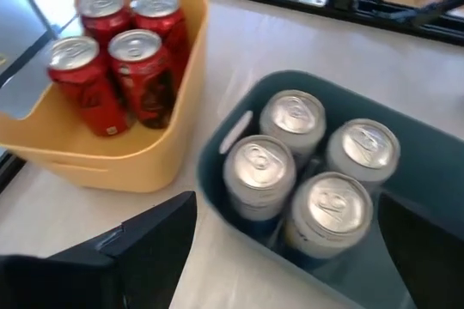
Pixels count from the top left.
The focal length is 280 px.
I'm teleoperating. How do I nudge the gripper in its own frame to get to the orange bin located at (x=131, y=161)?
It's 12.2 cm left, 3.5 cm down and 14.0 cm forward in the gripper's frame.
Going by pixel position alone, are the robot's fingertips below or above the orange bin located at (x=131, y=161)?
The robot's fingertips appear below the orange bin located at (x=131, y=161) in the frame.
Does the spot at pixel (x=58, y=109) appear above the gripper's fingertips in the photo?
Yes.
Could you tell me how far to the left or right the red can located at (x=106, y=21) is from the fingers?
Approximately 19.1 cm left.
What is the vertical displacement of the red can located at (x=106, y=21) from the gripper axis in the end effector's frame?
Should be 9.7 cm up.
